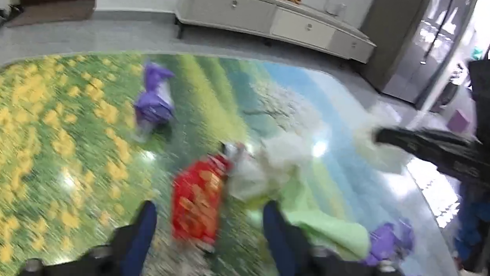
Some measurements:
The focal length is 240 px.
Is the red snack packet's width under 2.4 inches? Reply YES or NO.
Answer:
YES
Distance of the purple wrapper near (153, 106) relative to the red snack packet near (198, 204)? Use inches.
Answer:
About 3.5 inches
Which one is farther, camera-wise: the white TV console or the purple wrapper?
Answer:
The white TV console
